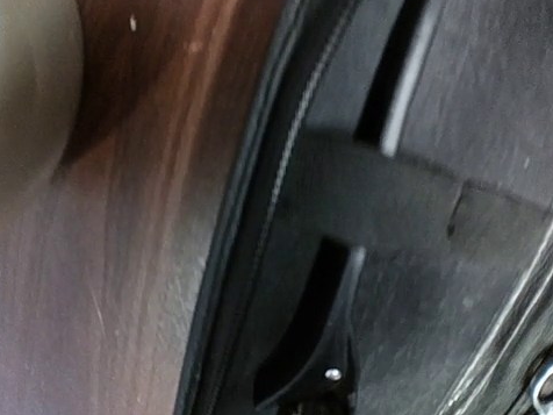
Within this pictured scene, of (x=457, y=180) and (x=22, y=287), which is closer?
(x=457, y=180)

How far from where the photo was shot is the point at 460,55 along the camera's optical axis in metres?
0.08

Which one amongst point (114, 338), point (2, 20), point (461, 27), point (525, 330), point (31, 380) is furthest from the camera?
point (31, 380)

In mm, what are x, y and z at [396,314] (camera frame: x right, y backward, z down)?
(33, -102, 30)

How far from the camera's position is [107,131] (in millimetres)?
125

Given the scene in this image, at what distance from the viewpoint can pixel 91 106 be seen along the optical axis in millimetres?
124

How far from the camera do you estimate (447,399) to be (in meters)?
0.12

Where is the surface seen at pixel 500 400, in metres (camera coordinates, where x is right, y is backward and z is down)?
(0.081, -0.115, 0.072)

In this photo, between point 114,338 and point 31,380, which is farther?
point 31,380

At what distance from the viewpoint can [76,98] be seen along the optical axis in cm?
10.4

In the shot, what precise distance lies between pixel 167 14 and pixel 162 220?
6.8 cm

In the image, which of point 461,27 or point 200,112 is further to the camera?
point 200,112

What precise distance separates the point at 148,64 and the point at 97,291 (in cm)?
8.9

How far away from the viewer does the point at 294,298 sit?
0.09 metres

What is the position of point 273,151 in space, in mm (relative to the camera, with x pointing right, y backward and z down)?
(-1, -67, -10)

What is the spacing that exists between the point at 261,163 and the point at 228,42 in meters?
0.06

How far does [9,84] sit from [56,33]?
2.6 cm

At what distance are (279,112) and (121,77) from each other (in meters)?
0.08

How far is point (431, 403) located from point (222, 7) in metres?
0.15

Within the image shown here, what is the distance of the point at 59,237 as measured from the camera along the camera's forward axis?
0.463 feet

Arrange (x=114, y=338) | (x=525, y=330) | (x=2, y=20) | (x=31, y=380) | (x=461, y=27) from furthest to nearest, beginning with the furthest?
(x=31, y=380), (x=114, y=338), (x=525, y=330), (x=461, y=27), (x=2, y=20)

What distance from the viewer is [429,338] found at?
0.11 meters

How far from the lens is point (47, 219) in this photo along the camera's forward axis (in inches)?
5.52
